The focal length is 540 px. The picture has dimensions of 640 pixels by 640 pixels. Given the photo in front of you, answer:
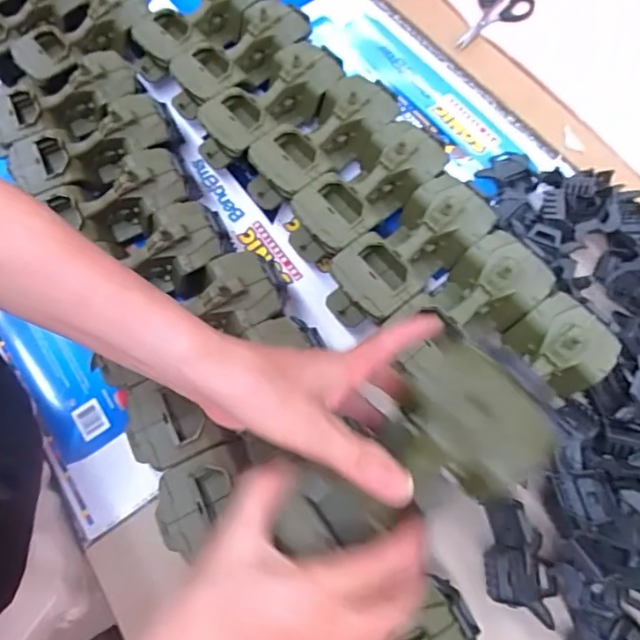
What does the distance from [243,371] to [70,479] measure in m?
0.330

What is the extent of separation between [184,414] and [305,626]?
0.251m

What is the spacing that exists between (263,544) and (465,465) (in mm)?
120

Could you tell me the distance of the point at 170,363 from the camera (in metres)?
0.287

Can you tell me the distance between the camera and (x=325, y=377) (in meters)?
0.303

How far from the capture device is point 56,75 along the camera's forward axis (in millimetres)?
580

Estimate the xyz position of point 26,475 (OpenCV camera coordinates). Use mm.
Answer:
(-208, 109, 383)

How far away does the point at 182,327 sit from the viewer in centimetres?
29.1

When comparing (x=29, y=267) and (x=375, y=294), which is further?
(x=375, y=294)

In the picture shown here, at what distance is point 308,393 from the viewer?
290mm

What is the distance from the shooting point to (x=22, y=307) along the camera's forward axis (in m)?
0.306

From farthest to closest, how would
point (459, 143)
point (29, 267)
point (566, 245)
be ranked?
point (459, 143)
point (566, 245)
point (29, 267)

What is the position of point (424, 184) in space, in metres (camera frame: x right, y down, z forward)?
(0.106, -0.141, 0.554)

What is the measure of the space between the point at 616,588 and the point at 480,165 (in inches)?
16.73

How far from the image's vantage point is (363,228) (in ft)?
1.776

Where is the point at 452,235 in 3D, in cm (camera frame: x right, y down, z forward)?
(12.9, -8.5, 54.1)

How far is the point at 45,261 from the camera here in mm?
287

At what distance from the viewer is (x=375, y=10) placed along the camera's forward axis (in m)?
0.696

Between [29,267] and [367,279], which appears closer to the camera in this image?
[29,267]

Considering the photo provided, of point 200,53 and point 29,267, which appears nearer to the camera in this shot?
point 29,267

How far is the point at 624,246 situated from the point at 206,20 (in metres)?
0.545

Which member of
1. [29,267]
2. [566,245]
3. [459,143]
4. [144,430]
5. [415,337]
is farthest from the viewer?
[459,143]

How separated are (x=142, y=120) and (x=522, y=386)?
0.469 metres
